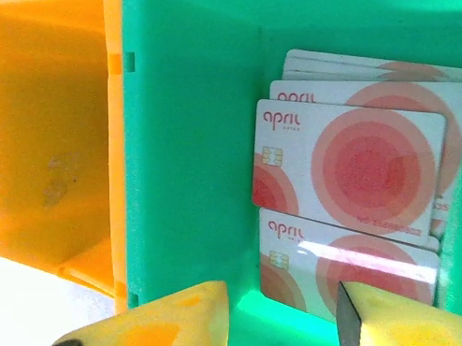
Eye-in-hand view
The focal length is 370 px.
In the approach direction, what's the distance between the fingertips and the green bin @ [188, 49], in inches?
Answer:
3.0
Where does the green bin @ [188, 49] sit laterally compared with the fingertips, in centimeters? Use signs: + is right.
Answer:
-3.6
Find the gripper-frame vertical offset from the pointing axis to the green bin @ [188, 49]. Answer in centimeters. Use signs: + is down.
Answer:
-4.9
